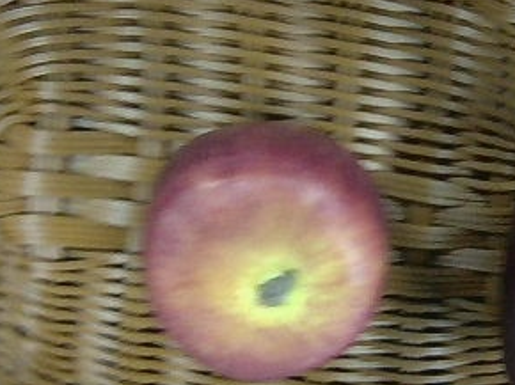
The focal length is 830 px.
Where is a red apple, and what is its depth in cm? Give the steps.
Location: (267, 227)
Endpoints: (266, 123), (266, 378)
Apparent span = 378 − 123 = 255 px
True span ≈ 7.2 cm
Depth = focal length × true span ÷ apparent span = 830 × 7.2 ÷ 255 = 23.4 cm
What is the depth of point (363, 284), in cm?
22.0
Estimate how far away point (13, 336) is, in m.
0.284
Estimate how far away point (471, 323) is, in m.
0.295
